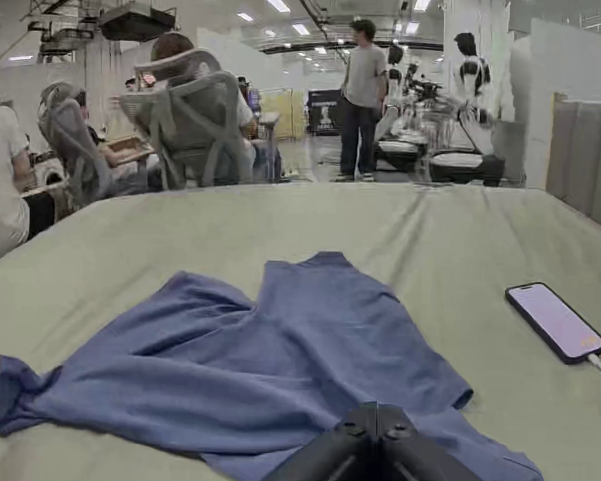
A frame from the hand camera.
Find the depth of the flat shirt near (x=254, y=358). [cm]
about 33.0 cm

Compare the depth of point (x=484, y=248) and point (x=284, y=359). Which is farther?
point (x=484, y=248)

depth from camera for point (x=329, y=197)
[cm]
about 93.4 cm

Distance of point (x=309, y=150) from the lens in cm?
about 575.0 cm

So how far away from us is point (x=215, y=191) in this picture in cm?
about 117.1 cm

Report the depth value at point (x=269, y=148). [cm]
about 161.3 cm

